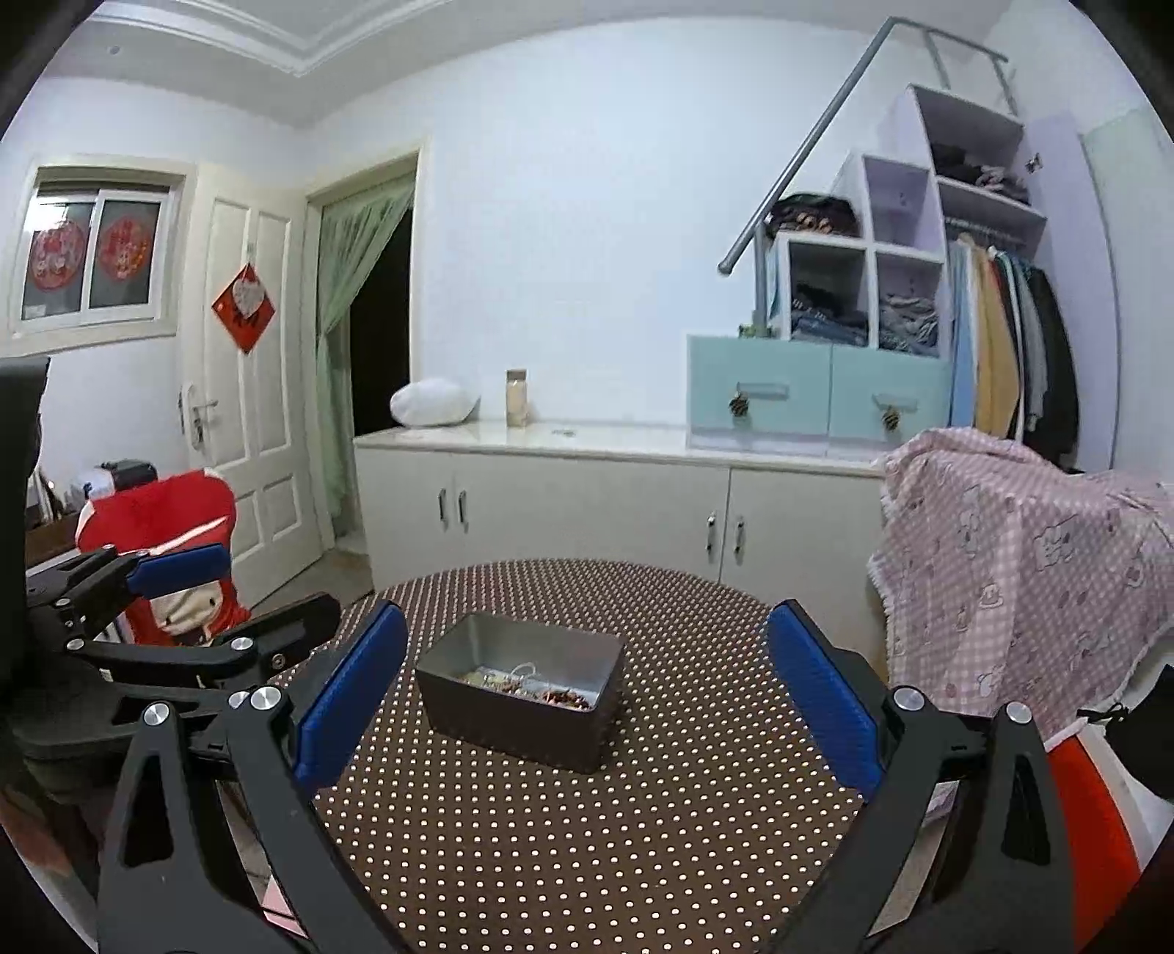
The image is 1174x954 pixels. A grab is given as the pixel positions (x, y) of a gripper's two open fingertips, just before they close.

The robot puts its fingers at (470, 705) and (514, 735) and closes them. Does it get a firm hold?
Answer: No

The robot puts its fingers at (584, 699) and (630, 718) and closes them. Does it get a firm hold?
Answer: Yes

